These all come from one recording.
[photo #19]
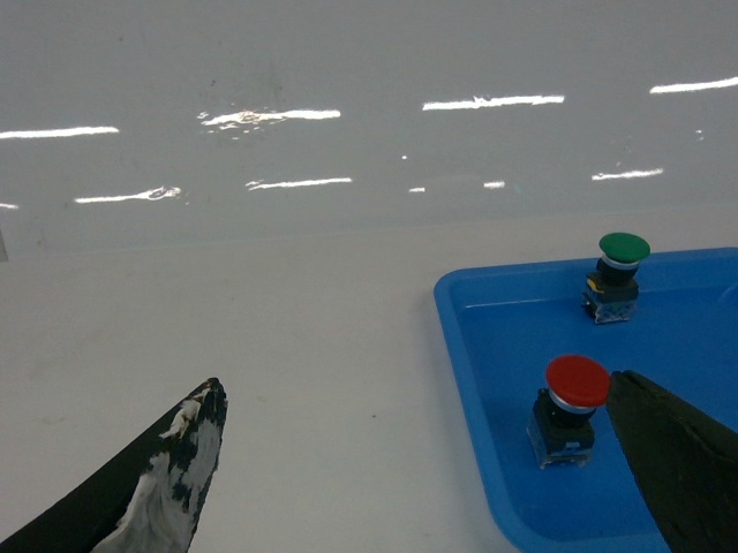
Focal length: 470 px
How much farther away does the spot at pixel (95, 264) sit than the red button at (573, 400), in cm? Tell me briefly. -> 28.1 cm behind.
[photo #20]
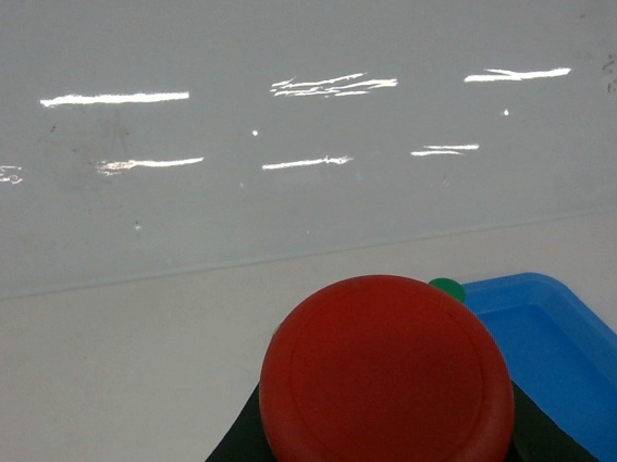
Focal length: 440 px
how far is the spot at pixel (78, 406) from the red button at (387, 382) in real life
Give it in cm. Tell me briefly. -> Straight line: 44.1 cm.
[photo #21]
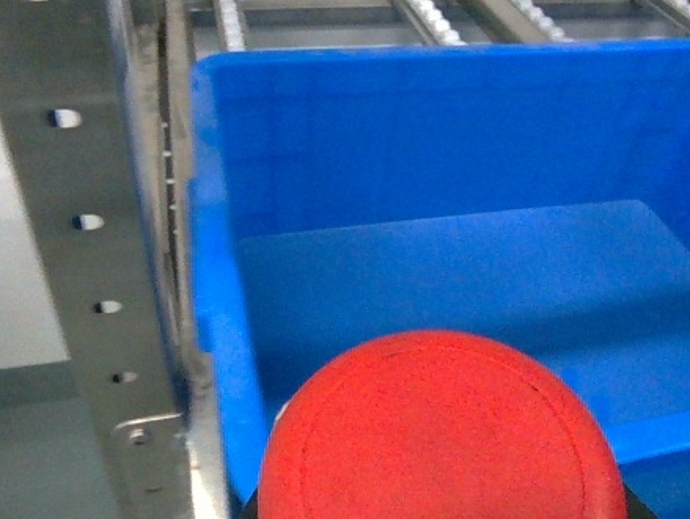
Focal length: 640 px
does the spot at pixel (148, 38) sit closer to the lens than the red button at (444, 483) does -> no
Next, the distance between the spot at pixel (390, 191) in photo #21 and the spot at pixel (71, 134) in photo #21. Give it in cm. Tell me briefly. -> Approximately 30.7 cm.
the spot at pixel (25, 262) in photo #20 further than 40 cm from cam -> yes
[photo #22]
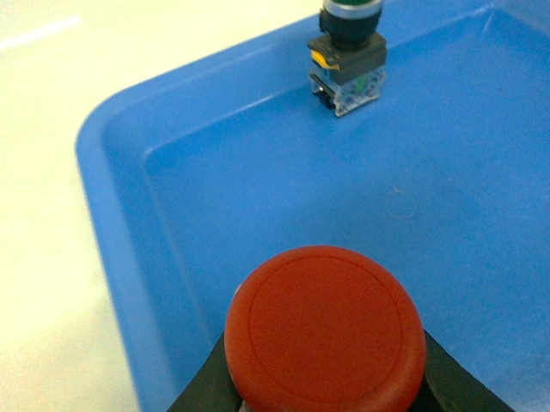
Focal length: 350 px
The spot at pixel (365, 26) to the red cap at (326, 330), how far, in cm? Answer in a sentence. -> My estimate is 15.5 cm.
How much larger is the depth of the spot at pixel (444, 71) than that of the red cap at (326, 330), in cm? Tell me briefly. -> 16.0 cm behind.
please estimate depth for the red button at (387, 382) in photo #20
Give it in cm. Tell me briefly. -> Roughly 6.6 cm from the viewpoint.
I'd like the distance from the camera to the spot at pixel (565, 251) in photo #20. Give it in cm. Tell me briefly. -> Looks like 59.4 cm.
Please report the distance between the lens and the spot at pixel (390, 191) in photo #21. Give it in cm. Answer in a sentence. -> Its depth is about 52.9 cm.
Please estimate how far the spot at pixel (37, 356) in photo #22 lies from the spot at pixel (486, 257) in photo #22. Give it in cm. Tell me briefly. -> ~21.0 cm
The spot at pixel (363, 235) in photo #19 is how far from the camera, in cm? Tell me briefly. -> Around 57.2 cm.
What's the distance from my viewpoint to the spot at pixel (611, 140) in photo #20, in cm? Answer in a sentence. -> I'd estimate 67.8 cm.
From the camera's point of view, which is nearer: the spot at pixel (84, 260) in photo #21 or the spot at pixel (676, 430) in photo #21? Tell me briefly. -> Looks like the spot at pixel (676, 430) in photo #21.
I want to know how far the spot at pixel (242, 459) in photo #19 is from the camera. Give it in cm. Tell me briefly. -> 33.3 cm.
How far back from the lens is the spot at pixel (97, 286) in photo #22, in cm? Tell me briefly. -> Around 17.0 cm.
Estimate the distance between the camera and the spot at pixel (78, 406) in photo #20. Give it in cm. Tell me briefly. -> 41.9 cm.
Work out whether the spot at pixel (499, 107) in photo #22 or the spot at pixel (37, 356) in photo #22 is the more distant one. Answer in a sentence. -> I'd go with the spot at pixel (499, 107) in photo #22.
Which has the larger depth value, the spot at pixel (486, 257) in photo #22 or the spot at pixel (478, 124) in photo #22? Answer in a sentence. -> The spot at pixel (478, 124) in photo #22 is the more distant one.
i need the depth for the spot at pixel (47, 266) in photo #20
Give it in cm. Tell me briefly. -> Estimated at 55.0 cm.
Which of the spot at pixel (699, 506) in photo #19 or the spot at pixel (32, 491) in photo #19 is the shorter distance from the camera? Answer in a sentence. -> The spot at pixel (699, 506) in photo #19 is closer to the camera.
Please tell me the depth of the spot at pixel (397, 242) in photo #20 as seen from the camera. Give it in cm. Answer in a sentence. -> The spot at pixel (397, 242) in photo #20 sits about 61.7 cm away.
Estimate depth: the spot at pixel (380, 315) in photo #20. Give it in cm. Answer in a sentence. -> I'd say 7.2 cm.
